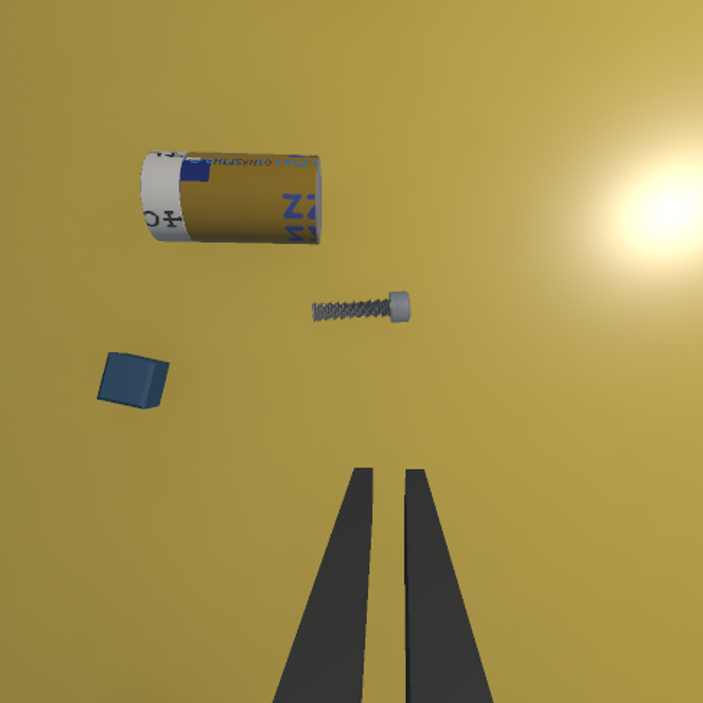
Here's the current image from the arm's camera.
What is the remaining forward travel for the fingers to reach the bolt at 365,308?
9.6 centimeters
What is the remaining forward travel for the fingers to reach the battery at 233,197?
9.1 centimeters
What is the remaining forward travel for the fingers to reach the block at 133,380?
6.9 centimeters
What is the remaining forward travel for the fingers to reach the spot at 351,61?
15.5 centimeters
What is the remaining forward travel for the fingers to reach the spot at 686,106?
15.7 centimeters
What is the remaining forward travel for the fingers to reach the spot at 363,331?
10.0 centimeters
